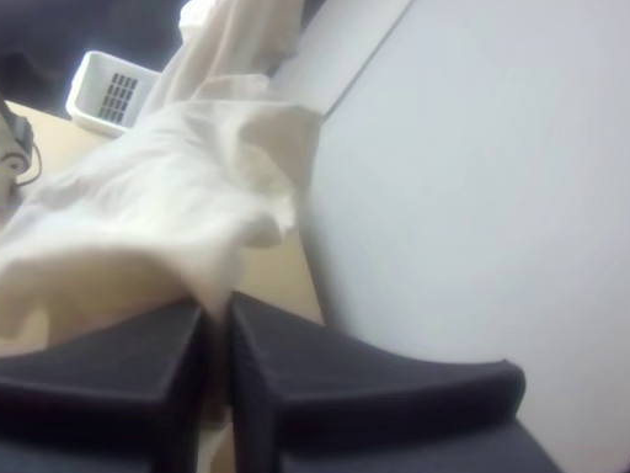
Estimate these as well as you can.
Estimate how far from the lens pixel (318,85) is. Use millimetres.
1532
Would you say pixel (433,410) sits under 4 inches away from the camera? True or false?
true
